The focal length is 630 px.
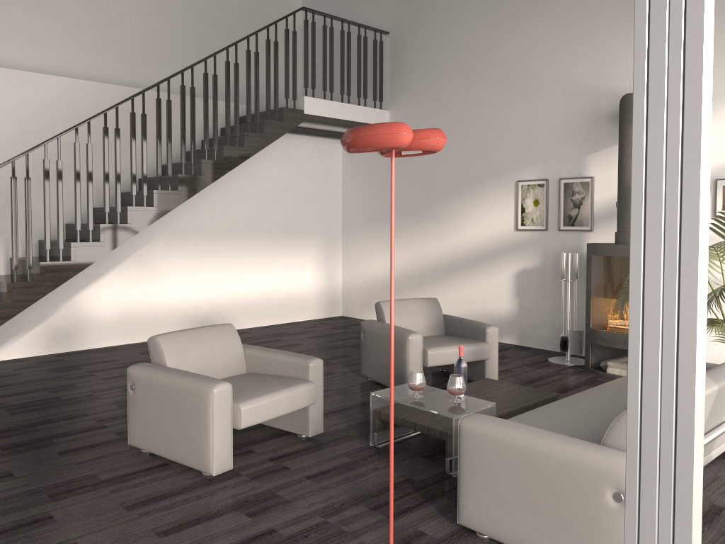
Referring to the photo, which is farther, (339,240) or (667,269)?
(339,240)

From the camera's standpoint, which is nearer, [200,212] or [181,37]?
[200,212]

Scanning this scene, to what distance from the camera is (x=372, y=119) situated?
8.59 metres

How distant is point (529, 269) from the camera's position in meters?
7.23

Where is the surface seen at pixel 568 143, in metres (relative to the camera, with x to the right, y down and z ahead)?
(2.25, -1.13, 6.83)

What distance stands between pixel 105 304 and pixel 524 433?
5796mm

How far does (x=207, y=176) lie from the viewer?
22.7 ft

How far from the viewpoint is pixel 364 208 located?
922cm

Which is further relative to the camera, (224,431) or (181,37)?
(181,37)

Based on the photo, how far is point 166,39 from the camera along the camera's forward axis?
864 centimetres

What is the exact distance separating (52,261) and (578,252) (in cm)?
530

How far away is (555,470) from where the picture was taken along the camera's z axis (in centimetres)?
253

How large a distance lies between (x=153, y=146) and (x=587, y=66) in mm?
5010

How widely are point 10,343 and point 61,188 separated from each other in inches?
74.0

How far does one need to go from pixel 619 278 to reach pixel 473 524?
355 cm

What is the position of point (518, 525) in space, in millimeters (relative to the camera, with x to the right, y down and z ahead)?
(661, 1175, 2658)

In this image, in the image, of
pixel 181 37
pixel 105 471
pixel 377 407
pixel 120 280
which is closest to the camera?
pixel 105 471

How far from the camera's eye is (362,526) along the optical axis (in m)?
2.96

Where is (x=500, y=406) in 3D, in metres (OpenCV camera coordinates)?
(0.89, 1.02, 4.05)

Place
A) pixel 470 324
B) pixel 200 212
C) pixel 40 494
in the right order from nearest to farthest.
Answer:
pixel 40 494 → pixel 470 324 → pixel 200 212

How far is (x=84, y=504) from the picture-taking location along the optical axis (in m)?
3.18

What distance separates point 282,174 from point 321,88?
188 cm

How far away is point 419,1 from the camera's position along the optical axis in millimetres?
8347
